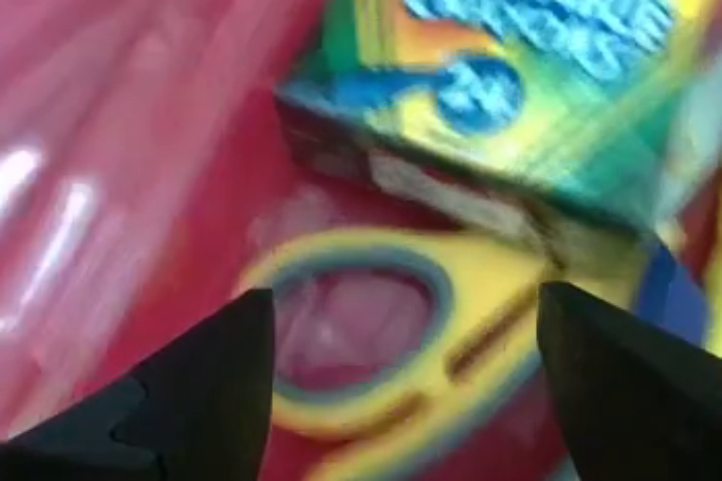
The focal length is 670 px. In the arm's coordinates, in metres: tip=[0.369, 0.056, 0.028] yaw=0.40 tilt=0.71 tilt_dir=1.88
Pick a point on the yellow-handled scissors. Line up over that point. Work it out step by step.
Yellow-handled scissors: pixel (370, 362)
Where the gripper would land: (385, 341)
Offset right in the image ≈ -0.003 m
Offset up in the image ≈ -0.004 m
Image right, in the arm's axes = (cos(yaw), sin(yaw)) = (cos(0.40), sin(0.40)) = (0.921, 0.389)
Image up, in the arm's axes = (-sin(yaw), cos(yaw)) = (-0.389, 0.921)
Move = offset right * image right + offset up * image up = -0.003 * (0.921, 0.389) + (-0.004) * (-0.389, 0.921) = (-0.001, -0.005) m
Goal = tip + move = (0.369, 0.056) + (-0.001, -0.005) = (0.368, 0.051) m
Length of the move = sqrt((-0.001)^2 + (-0.005)^2) = 0.005 m
Lined up before moving (within 0.02 m)? 0.005 < 0.02, so yes
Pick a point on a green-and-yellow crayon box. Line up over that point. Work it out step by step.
Green-and-yellow crayon box: pixel (545, 7)
Where the gripper would land: (385, 341)
Offset right in the image ≈ 0.028 m
Offset up in the image ≈ 0.059 m
Image right, in the arm's axes = (cos(yaw), sin(yaw)) = (cos(0.40), sin(0.40)) = (0.921, 0.389)
Image up, in the arm's axes = (-sin(yaw), cos(yaw)) = (-0.389, 0.921)
Move = offset right * image right + offset up * image up = 0.028 * (0.921, 0.389) + 0.059 * (-0.389, 0.921) = (0.003, 0.065) m
Goal = tip + move = (0.369, 0.056) + (0.003, 0.065) = (0.372, 0.121) m
Length of the move = sqrt(0.003^2 + 0.065^2) = 0.065 m
Lined up before moving (within 0.02 m)? 0.065 >= 0.02, so no
